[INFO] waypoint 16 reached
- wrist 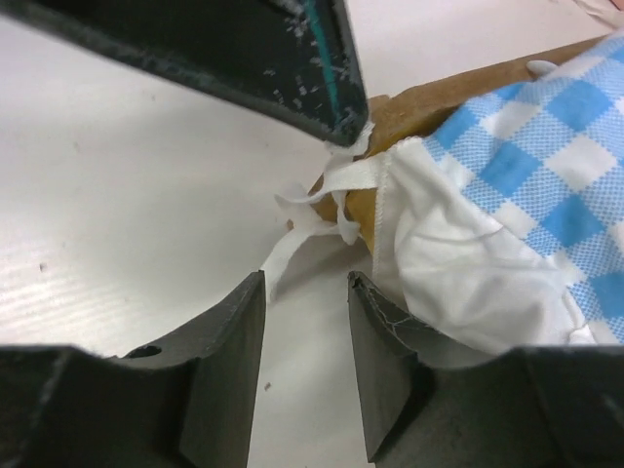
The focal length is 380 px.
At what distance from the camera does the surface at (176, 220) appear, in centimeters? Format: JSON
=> {"result_cm": 18.3}
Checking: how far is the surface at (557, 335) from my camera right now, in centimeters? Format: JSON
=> {"result_cm": 8.0}
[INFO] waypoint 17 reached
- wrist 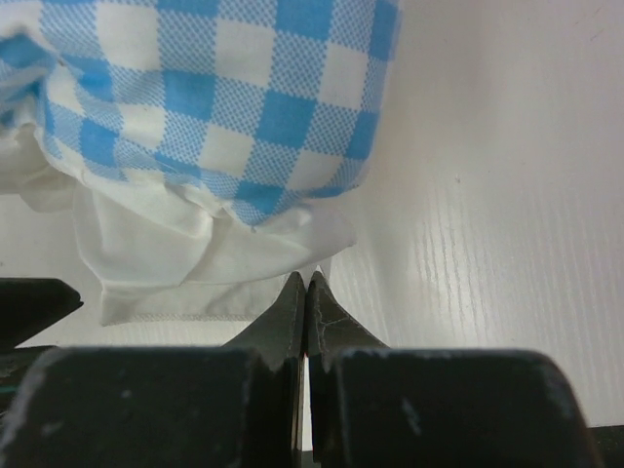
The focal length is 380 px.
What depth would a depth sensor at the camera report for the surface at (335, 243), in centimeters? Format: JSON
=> {"result_cm": 11.9}
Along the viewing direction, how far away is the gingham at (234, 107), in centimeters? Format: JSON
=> {"result_cm": 7.8}
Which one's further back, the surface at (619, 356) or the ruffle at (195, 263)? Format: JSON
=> {"result": "surface at (619, 356)"}
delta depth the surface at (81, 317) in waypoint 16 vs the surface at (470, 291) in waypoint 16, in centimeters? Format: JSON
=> {"result_cm": 7.3}
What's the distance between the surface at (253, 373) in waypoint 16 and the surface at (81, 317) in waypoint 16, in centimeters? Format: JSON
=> {"result_cm": 9.4}
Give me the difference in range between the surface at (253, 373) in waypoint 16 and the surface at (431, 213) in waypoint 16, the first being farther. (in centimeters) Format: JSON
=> {"result_cm": 2.0}
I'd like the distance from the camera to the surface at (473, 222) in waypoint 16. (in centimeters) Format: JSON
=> {"result_cm": 8.7}
